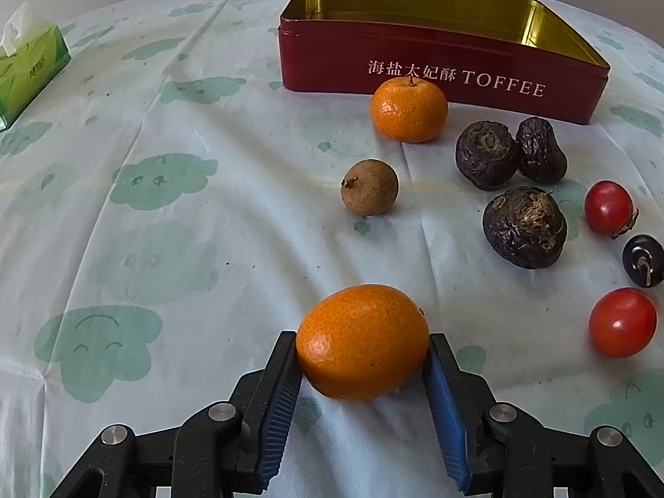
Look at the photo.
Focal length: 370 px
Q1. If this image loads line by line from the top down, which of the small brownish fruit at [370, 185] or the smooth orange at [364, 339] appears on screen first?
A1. the small brownish fruit

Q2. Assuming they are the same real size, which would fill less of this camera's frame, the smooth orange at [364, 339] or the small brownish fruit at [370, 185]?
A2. the small brownish fruit

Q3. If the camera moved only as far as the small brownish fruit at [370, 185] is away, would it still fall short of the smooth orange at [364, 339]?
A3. no

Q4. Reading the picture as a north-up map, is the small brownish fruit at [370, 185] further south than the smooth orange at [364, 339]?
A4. no

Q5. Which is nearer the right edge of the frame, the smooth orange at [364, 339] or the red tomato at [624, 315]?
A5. the red tomato

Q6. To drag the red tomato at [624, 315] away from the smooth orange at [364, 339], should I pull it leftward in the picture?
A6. no

